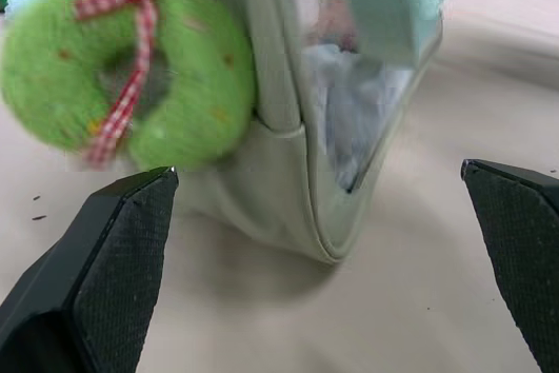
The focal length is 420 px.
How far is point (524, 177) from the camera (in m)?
0.081
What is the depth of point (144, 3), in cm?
11.2
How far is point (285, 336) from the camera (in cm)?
15.3
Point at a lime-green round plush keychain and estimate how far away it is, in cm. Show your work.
Location: (67, 36)
Edge pixels: (36, 136), (230, 15)
Size in the image = sqrt((230 - 36)**2 + (136 - 15)**2) = 229 px
Real size ~ 6.5 cm
Depth = focal length * real size / size in the image = 420 * 6.5 / 229 = 11.9 cm
